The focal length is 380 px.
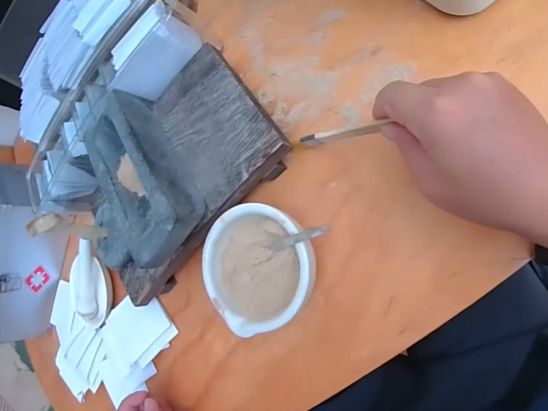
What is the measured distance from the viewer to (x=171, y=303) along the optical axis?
395 millimetres

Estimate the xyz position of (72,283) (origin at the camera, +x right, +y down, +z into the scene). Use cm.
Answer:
(-28.2, 9.1, 45.7)

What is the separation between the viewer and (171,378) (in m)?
0.391

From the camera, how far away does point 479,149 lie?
0.152 m

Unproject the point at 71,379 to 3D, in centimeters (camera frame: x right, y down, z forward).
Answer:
(-32.6, 23.7, 46.8)

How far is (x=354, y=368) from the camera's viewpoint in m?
0.285

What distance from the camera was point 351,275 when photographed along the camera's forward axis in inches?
11.51

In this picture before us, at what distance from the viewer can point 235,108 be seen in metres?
0.317

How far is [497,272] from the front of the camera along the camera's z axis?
9.36 inches

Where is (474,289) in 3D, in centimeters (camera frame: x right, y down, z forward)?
(14.7, 6.1, 24.4)

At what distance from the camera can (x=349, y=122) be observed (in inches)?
12.02

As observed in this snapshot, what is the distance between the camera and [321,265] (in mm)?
306
